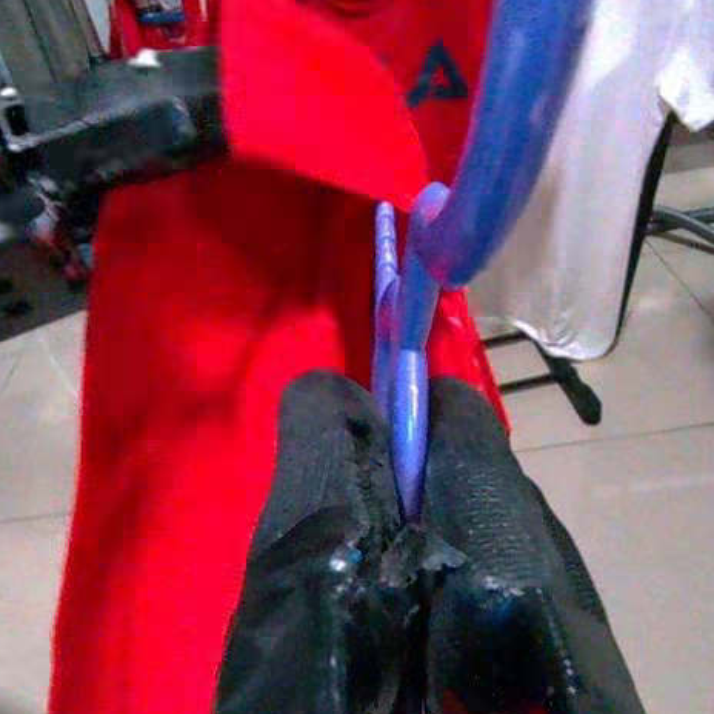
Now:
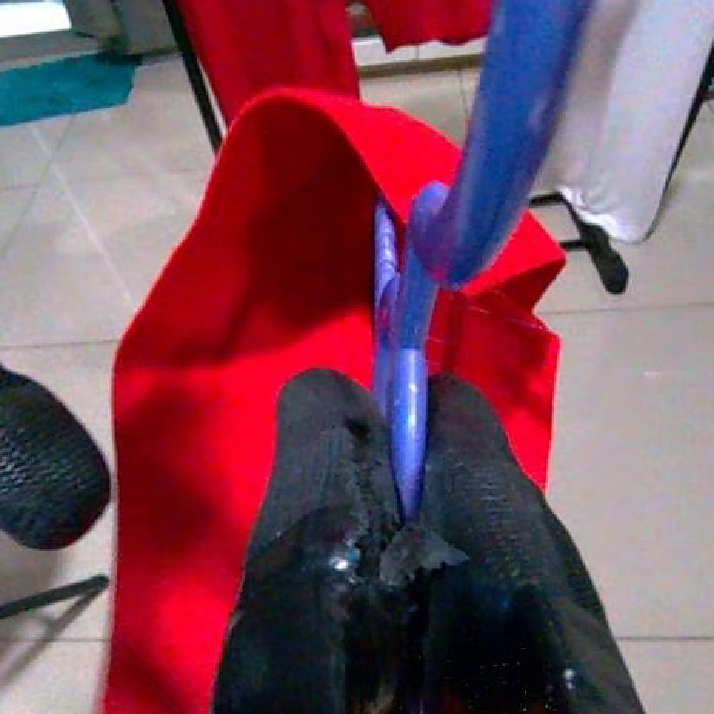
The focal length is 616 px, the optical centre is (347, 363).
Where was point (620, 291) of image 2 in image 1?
[596, 422]
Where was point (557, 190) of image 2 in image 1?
[522, 329]
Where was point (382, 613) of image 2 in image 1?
on the gripper
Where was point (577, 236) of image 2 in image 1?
[547, 370]
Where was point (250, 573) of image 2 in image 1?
on the gripper
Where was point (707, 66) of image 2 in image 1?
[638, 219]
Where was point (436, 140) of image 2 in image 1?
hidden
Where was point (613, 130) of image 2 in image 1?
[564, 275]
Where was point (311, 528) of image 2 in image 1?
on the gripper
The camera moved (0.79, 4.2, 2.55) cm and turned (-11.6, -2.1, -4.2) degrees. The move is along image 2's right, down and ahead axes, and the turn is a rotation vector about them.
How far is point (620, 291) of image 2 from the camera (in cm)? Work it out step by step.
In image 1: (596, 422)
Lens distortion: small
With the camera's turn undone = (596, 422) rotated by (11.6, 2.1, 4.2) degrees = (622, 316)
Shift in y = 316 - 291 = 25 px
Pixels from centre = 316 - 363 = -47 px
Depth = (focal length * move down - pixels from centre * move ahead) / shift = (616 * 4.2 - (-47) * 2.55) / 25 = (2587.2 - (-119.85)) / 25 = 2707.05 / 25 = 108.3 cm
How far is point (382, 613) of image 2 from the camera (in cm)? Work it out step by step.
In image 1: it moves with the camera, so can't triangulate
Depth ~ 5.7 cm
